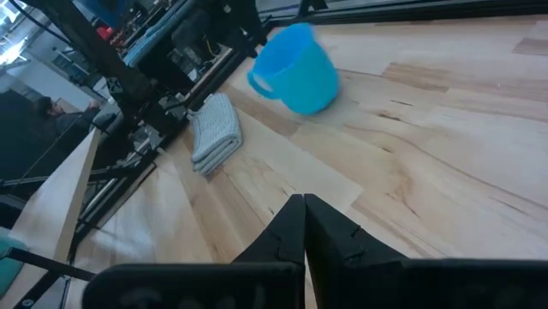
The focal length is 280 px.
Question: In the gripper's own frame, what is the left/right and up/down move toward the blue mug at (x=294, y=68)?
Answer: 1.2cm right; 3.7cm up

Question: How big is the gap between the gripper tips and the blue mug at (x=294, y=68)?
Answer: 25.2cm

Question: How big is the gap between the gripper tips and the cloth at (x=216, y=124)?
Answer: 44.4cm

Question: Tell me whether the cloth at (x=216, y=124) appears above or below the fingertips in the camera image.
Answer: above

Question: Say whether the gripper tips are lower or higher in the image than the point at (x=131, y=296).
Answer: higher

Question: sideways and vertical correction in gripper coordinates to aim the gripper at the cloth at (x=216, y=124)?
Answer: 12.3cm left; 7.3cm down

